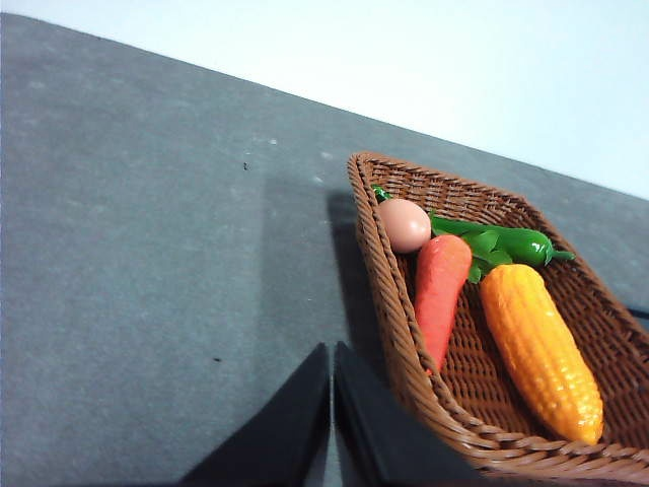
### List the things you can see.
I can see a wicker basket, an orange-yellow corn cob, a red-orange carrot-like item, a green pepper, a pinkish egg, a dark grey table and the dark tips of a gripper.

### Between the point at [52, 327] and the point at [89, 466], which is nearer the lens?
the point at [89, 466]

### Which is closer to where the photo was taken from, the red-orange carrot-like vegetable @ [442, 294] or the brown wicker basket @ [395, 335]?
the brown wicker basket

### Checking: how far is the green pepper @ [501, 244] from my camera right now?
15.4 inches

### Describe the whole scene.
A brown wicker basket sits on the right side of a dark grey surface, holding what look like toy vegetables and an egg. The left side of the surface is mostly bare, and the background beyond it is pale. Dark gripper fingers show at the bottom edge of the photo.

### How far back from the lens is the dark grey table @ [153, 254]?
12.3 inches

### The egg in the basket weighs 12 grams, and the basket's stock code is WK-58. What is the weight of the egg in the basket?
The egg in the basket weighs 12 grams.

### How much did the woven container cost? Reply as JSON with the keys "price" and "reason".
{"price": null, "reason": "The photo doesn't show what it cost, so I can't tell."}

